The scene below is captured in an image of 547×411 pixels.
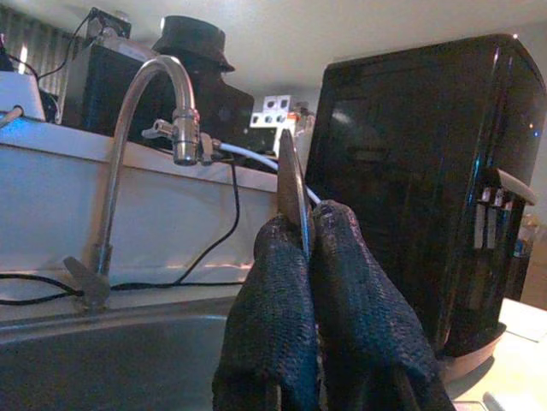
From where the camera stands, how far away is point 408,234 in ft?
1.601

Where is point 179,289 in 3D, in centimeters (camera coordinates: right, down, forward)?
(-16.4, 13.7, 56.8)

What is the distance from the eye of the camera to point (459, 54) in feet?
1.455

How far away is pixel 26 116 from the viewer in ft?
1.246

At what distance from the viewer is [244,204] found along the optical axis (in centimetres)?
65.9

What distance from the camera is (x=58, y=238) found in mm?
460

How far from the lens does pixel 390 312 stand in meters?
0.061

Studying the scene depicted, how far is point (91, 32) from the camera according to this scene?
20.99 inches

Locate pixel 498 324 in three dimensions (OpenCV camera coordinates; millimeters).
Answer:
(401, 215, 625)

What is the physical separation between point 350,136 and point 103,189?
1.279 feet

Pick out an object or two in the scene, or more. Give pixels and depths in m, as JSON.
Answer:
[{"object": "curved metal tap", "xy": [128, 107], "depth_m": 0.420}, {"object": "tall black appliance", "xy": [418, 187], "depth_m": 0.480}]

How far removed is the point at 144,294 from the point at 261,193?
0.285m

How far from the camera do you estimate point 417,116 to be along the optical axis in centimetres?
48.4

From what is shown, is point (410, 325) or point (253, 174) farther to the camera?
point (253, 174)

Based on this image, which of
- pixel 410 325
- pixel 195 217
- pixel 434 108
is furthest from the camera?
pixel 195 217

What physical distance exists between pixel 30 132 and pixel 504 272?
28.66 inches

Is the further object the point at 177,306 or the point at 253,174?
the point at 253,174

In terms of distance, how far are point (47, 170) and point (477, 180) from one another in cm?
54.6
